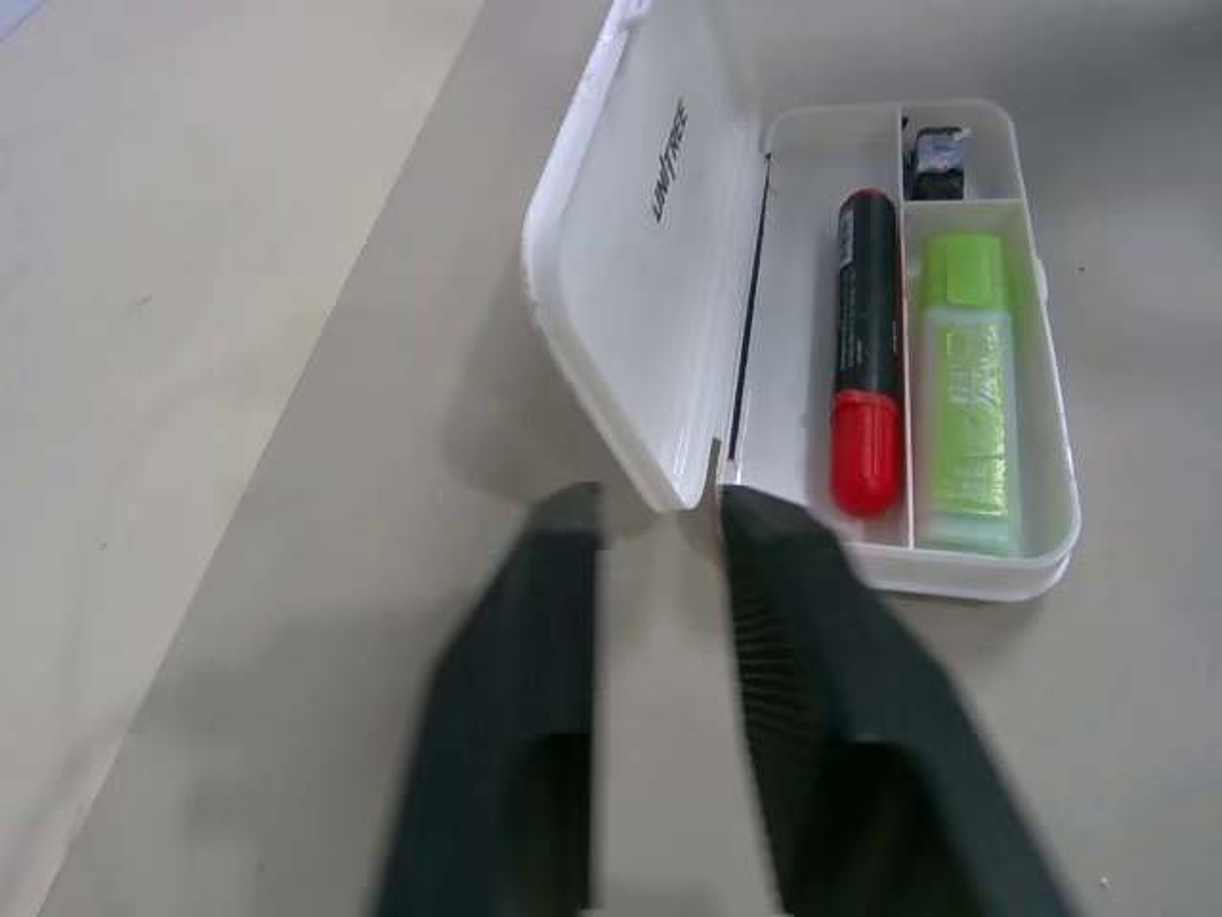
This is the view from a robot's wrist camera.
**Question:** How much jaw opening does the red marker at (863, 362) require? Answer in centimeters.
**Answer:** 1.9 cm.

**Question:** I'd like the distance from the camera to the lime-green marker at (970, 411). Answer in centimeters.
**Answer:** 20.2 cm.

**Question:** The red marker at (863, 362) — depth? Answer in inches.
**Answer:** 8.4 in.

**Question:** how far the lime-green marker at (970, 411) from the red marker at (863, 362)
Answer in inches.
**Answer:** 1.2 in.

